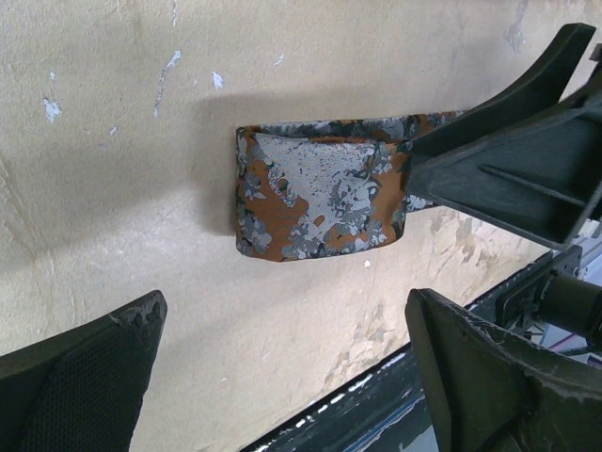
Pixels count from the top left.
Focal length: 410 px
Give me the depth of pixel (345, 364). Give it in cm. Its depth is about 31.1cm.
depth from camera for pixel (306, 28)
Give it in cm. It's roughly 21.4cm from the lens.
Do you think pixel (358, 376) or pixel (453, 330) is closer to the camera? That would be pixel (453, 330).
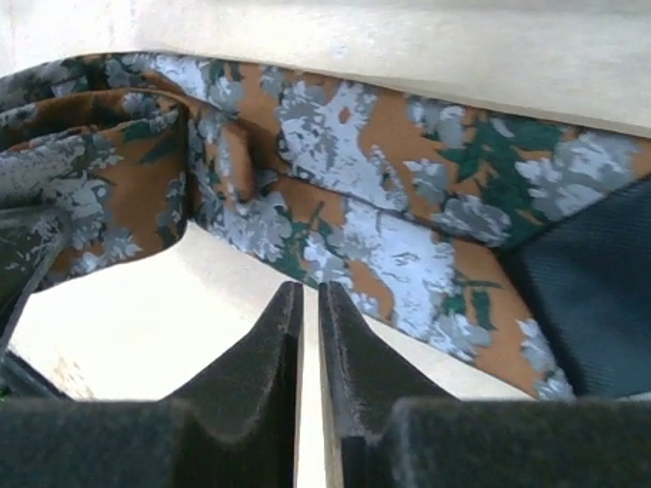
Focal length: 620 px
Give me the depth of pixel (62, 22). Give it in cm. Its depth is about 27.4cm.
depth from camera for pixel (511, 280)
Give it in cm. It's roughly 16.0cm from the lens.
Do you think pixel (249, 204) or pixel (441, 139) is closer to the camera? That would be pixel (441, 139).
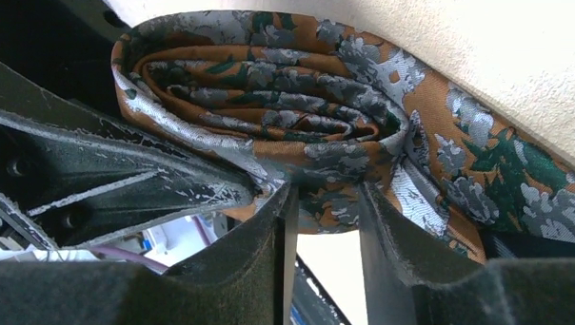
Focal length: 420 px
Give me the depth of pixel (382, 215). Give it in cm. Its depth is about 10.5cm.
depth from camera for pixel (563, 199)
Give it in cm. It's roughly 10.1cm from the lens.
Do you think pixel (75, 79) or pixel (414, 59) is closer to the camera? That would be pixel (414, 59).
